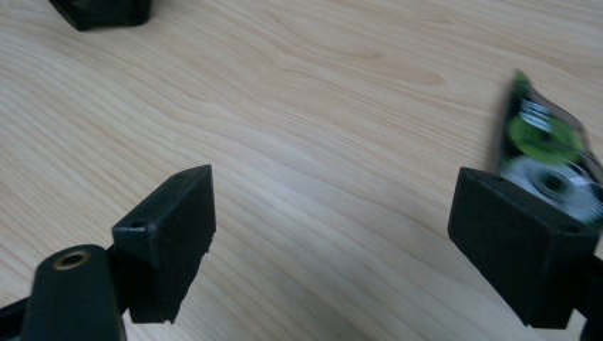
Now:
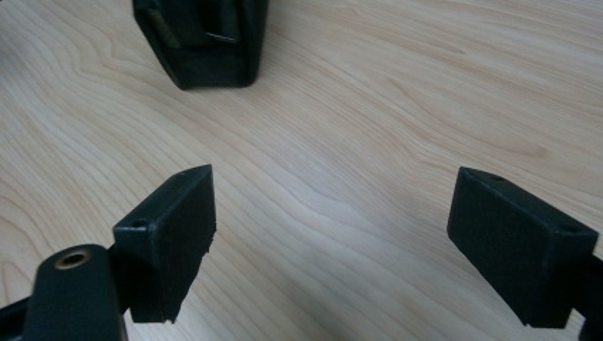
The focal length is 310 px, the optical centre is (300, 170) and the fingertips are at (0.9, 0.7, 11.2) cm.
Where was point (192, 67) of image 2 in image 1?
[85, 6]
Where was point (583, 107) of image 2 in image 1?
[417, 22]
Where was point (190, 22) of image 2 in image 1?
out of view
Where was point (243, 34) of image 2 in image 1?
out of view
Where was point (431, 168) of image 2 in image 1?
[288, 72]
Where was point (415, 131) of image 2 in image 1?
[281, 47]
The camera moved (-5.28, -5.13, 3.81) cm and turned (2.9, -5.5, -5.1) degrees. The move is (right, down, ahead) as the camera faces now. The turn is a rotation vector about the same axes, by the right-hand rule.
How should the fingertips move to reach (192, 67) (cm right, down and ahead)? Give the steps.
Same point in image 1: (85, 6)
Lens distortion: small
With the camera's turn undone = (85, 6) rotated by (-2.9, 5.5, 5.1) degrees = (144, 18)
Parallax in y = 18 − 67 = -49 px
Pixels from centre = 18 − 170 = -152 px
Depth = (focal length × move down − pixels from centre × move ahead) ÷ parallax = (310 × (-5.13) − (-152) × 3.81) ÷ (-49) = (-1590.3 − (-579.12)) ÷ (-49) = -1011.18 ÷ (-49) = 20.6 cm
Right of the camera = (x − centre x) × depth ÷ focal length = (192 − 300) × 20.6 ÷ 310 = -7.2 cm
Down from the camera = (y − centre y) × depth ÷ focal length = (67 − 170) × 20.6 ÷ 310 = -6.8 cm
From the fingertips = (right, down, depth) − fingertips = (-7.2, -6.8, 20.6) − (0.9, 0.7, 11.2) = (-8.1, -7.5, 9.4) cm
Between the fingers? no
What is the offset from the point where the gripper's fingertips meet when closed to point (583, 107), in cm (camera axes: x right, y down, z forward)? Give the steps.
Same point in image 1: (417, 22)
Lens distortion: small
With the camera's turn undone = (417, 22) rotated by (-2.9, 5.5, 5.1) degrees = (462, 47)
Parallax in x = 462 − 583 = -121 px
Pixels from centre = 462 − 300 = 162 px
Depth = (focal length × move right − pixels from centre × move ahead) ÷ parallax = (310 × (-5.28) − 162 × 3.81) ÷ (-121) = (-1636.8 − 617.22) ÷ (-121) = -2254.02 ÷ (-121) = 18.6 cm
Right of the camera = (x − centre x) × depth ÷ focal length = (583 − 300) × 18.6 ÷ 310 = 17.0 cm
Down from the camera = (y − centre y) × depth ÷ focal length = (107 − 170) × 18.6 ÷ 310 = -3.8 cm
From the fingertips = (right, down, depth) − fingertips = (17.0, -3.8, 18.6) − (0.9, 0.7, 11.2) = (16.1, -4.5, 7.4) cm
Between the fingers? no
